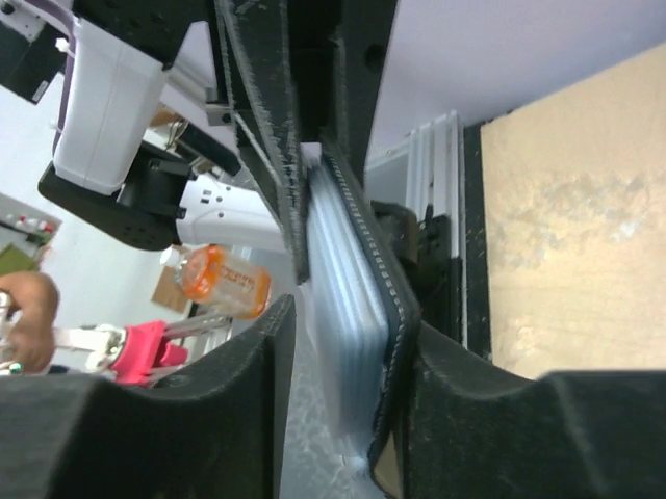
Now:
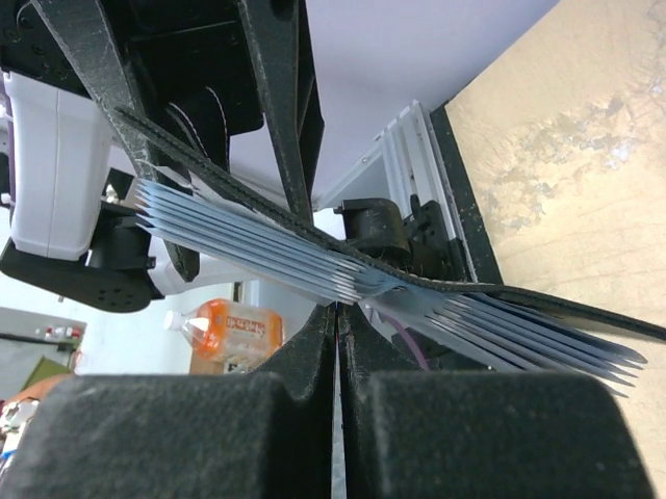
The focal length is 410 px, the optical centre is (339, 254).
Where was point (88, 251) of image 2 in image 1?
[121, 187]
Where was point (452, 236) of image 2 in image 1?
[454, 254]
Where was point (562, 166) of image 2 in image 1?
[573, 224]
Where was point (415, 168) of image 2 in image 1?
[436, 177]
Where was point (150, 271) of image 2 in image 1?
[178, 221]
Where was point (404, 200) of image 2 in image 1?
[418, 204]
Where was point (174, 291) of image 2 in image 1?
[193, 241]
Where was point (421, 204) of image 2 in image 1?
[434, 215]
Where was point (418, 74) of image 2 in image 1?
[466, 88]
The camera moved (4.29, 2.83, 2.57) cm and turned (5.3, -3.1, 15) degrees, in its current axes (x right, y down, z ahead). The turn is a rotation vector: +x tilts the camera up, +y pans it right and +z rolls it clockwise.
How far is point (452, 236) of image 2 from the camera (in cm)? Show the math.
Same point in image 1: (454, 254)
Lens distortion: small
With the camera's turn undone = (454, 254) rotated by (-5.3, 3.1, -15) degrees = (479, 259)
Parallax in x = 479 - 452 = 27 px
Pixels from centre = 479 - 339 = 140 px
Depth = (focal length * move right - pixels from centre * move ahead) / parallax = (410 * 4.29 - 140 * 2.57) / 27 = (1758.9 - 359.8) / 27 = 1399.1 / 27 = 51.8 cm
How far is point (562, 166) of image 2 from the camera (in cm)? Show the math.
Same point in image 1: (573, 224)
Lens distortion: small
With the camera's turn undone = (573, 224) rotated by (-5.3, 3.1, -15) degrees = (589, 197)
Parallax in y = 197 - 166 = 31 px
Pixels from centre = 197 - 254 = -57 px
Depth = (focal length * move down - pixels from centre * move ahead) / parallax = (410 * 2.83 - (-57) * 2.57) / 31 = (1160.3 - (-146.49)) / 31 = 1306.79 / 31 = 42.2 cm
